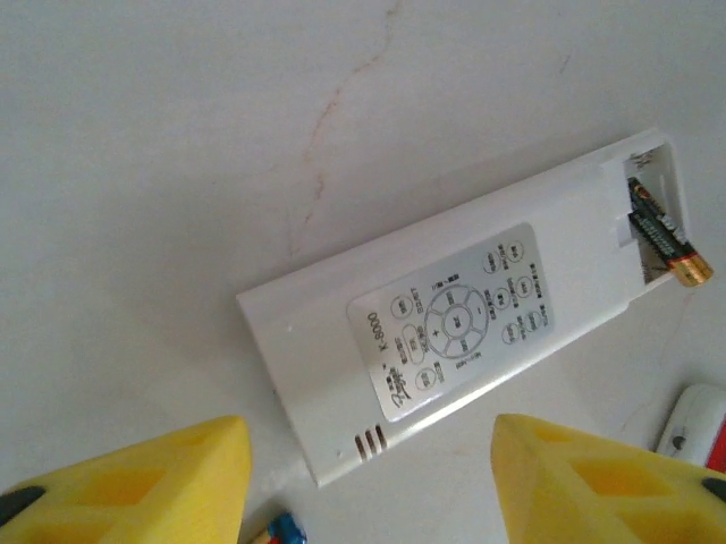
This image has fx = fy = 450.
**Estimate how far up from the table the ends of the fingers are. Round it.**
0.04 m.

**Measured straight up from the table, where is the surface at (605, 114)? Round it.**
0.00 m.

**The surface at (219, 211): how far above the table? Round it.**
0.00 m.

